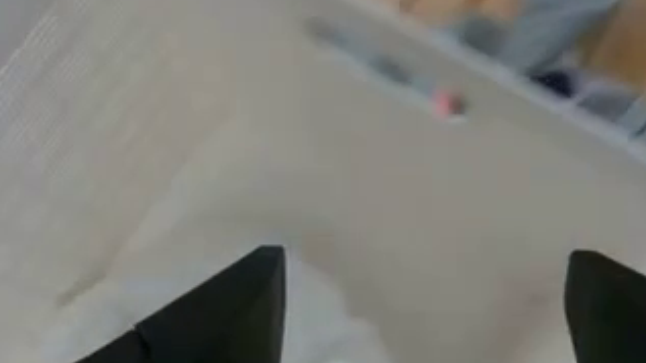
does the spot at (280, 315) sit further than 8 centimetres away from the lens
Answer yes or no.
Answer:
Yes
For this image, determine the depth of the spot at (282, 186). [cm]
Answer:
Around 46.1 centimetres
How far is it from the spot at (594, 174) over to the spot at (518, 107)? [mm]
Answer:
Around 43 millimetres
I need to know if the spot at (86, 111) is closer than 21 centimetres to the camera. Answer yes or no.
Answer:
No
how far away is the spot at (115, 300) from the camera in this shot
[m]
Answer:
Around 0.362 metres
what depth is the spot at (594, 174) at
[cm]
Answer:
Around 25.7 centimetres
